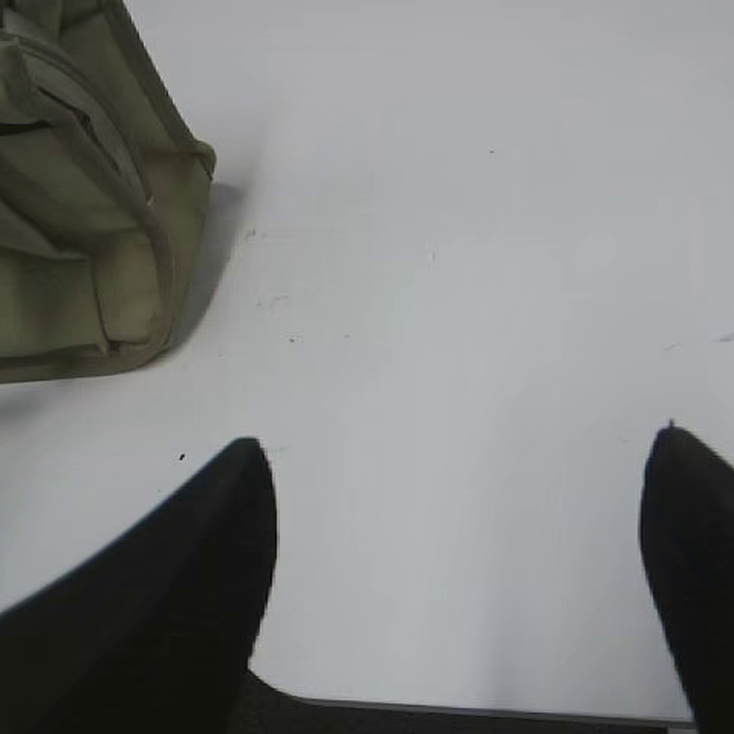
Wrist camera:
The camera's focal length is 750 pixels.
- the bag at pixel 81,230 L-R distance from jaws (centimetres; positive means right): -18.8
- depth to the bag at pixel 81,230 (centimetres): 38.8
